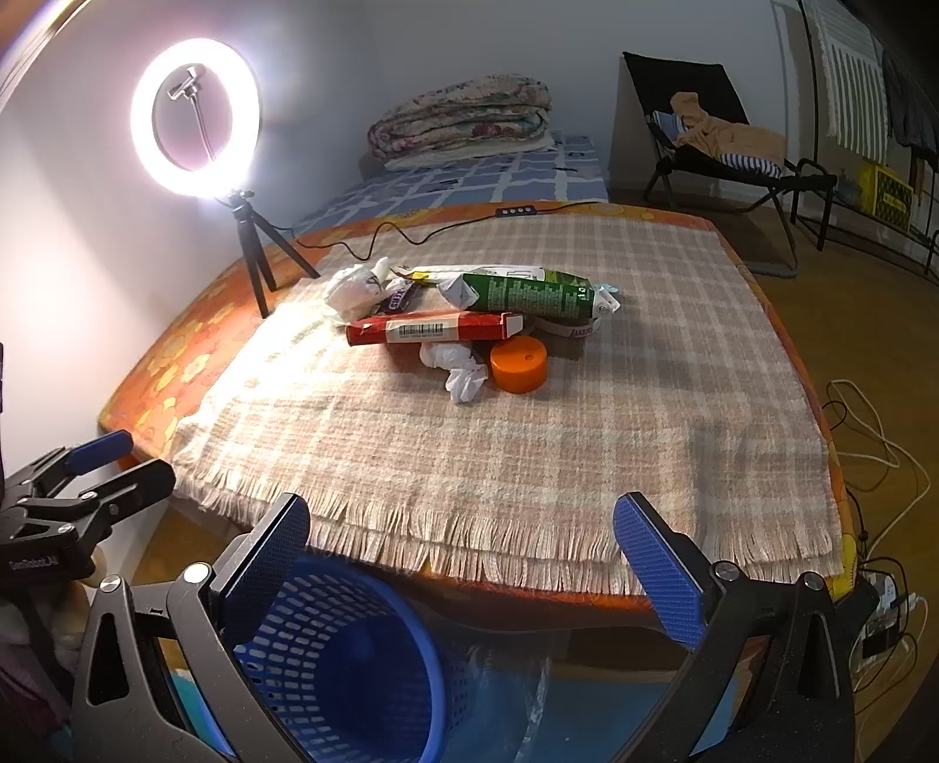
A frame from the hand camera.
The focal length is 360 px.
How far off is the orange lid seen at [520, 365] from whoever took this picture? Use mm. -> The orange lid seen at [520, 365] sits about 277 mm away.
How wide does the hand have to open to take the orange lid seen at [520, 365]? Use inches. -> 1.8 in wide.
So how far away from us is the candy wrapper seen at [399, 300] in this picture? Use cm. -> Around 40.2 cm.
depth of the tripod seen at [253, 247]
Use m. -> Roughly 0.468 m.
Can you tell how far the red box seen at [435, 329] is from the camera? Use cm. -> Approximately 29.0 cm.
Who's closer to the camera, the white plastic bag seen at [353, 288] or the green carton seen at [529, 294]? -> The green carton is closer to the camera.
